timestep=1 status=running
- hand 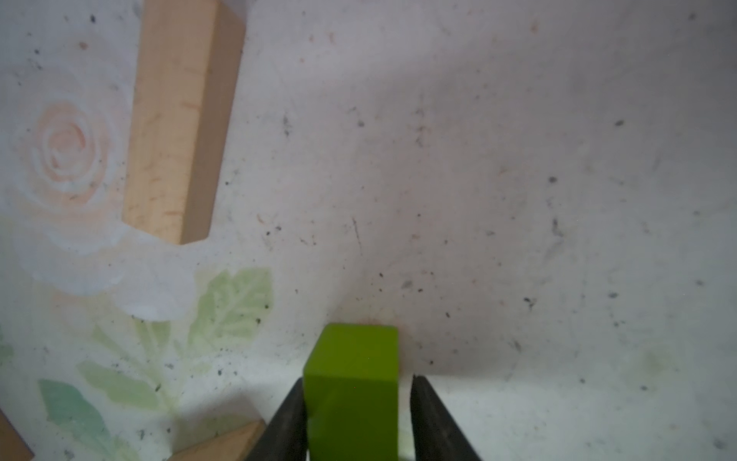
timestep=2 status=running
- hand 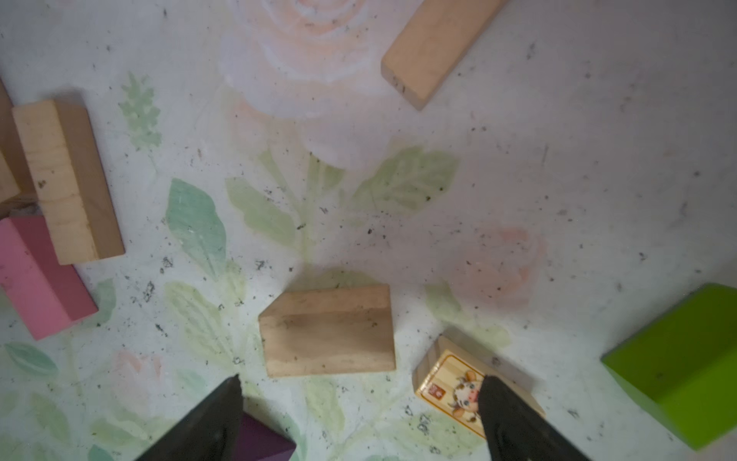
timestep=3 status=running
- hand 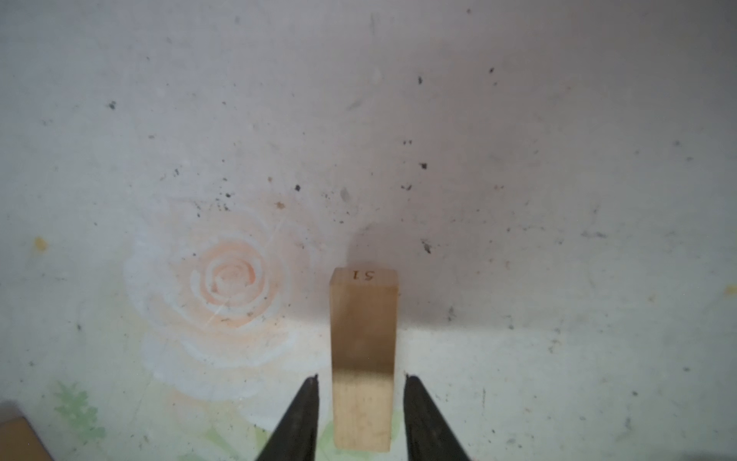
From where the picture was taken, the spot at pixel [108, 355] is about 5in away.
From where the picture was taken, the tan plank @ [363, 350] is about 4in away.
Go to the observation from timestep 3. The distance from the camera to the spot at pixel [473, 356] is 5in.
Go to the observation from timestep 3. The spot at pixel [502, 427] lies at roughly 5in from the camera.
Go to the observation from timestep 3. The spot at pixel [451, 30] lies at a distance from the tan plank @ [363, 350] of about 5in.
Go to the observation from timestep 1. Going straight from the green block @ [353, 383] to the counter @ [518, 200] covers 3in.
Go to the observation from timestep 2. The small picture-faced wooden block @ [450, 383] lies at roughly 5in from the camera.
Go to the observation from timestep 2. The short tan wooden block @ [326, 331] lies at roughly 5in from the camera.
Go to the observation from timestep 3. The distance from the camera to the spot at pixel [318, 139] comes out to 4in.
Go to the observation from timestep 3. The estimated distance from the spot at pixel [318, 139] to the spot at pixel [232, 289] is 3in.
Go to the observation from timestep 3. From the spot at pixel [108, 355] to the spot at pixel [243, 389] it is 3in.
